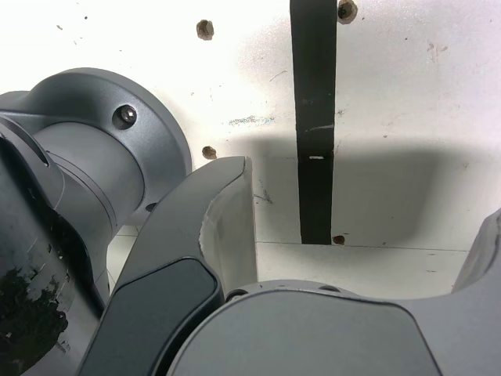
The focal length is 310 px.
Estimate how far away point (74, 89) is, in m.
0.16
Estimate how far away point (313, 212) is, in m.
0.20
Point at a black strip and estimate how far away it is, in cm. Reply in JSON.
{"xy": [314, 17], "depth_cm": 13.4}
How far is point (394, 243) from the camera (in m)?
0.20
